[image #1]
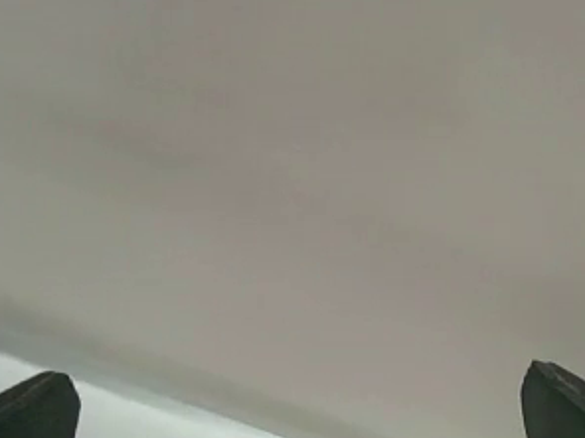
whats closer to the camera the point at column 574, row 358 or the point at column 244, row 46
the point at column 244, row 46
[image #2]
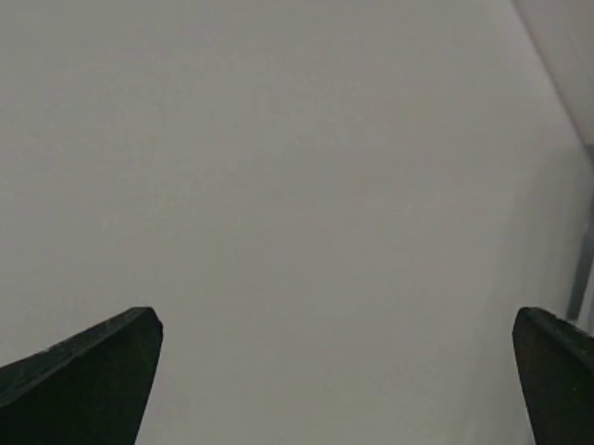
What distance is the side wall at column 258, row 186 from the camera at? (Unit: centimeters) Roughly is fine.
about 36 cm
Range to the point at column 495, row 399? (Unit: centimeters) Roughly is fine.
about 53 cm
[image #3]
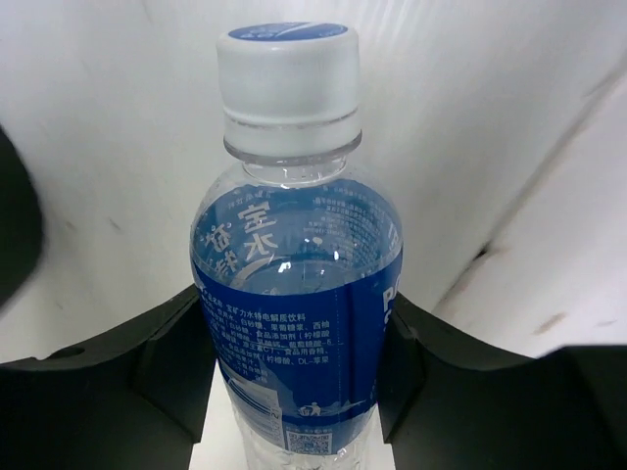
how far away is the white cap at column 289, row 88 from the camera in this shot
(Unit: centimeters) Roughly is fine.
about 8 cm
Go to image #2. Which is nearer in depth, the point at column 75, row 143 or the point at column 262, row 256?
the point at column 75, row 143
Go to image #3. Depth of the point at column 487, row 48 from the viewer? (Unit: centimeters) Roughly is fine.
about 14 cm
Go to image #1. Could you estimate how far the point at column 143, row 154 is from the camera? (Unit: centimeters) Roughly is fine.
about 63 cm
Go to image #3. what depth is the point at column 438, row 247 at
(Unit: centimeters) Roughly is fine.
about 19 cm
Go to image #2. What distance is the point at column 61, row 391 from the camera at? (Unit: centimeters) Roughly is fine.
about 10 cm
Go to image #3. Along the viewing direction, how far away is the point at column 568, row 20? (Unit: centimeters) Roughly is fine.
about 14 cm
